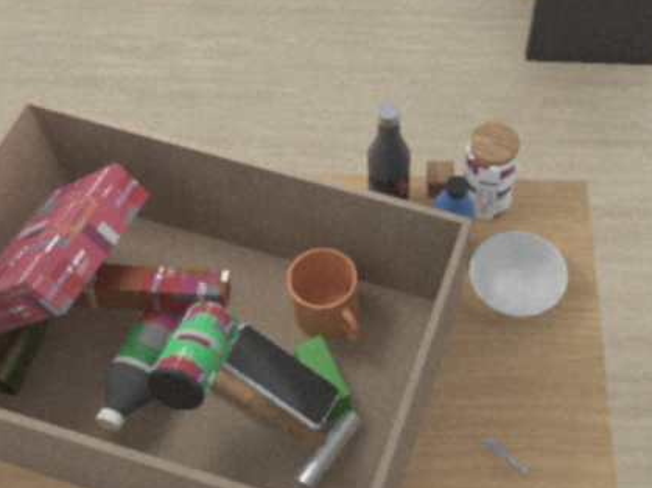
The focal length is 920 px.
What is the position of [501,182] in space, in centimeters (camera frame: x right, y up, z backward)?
(24.8, 8.8, -129.1)

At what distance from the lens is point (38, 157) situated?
4.273 ft

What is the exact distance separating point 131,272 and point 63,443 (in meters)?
0.258

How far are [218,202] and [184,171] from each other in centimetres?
6.7

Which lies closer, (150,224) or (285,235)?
(285,235)

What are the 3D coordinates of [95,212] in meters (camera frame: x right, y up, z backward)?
(-0.272, 0.037, -1.149)

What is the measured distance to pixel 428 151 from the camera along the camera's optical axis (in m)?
2.528

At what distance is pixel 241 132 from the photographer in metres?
2.594

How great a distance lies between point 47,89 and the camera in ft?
8.890

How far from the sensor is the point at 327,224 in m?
1.231

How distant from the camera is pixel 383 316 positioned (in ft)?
4.253

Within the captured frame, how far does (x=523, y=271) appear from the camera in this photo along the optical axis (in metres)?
1.320

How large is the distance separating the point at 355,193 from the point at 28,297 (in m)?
0.394

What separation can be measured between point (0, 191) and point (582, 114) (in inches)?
69.86

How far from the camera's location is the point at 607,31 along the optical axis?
2.550m
